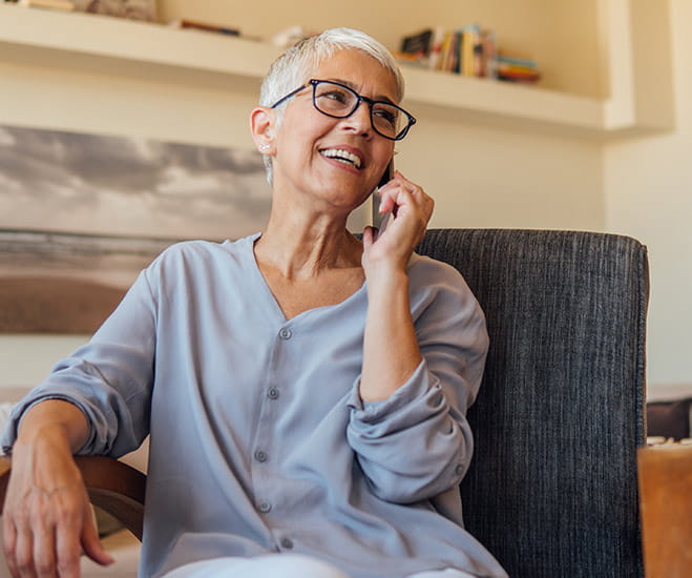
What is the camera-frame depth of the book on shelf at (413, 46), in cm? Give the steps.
Edge pixels: (398, 46), (432, 46)
True size across the view ≈ 17.2 cm
Size in the image = 432 - 398 = 34 px
Focal length ≈ 910 px
Depth = focal length * true size / size in the image = 910 * 17.2 / 34 = 460.4 cm
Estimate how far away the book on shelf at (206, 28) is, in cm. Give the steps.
Edge pixels: (172, 22), (241, 33)
True size across the view ≈ 29.5 cm
Size in the image = sqrt((241 - 172)^2 + (33 - 22)^2) = 70 px
Depth = focal length * true size / size in the image = 910 * 29.5 / 70 = 383.5 cm
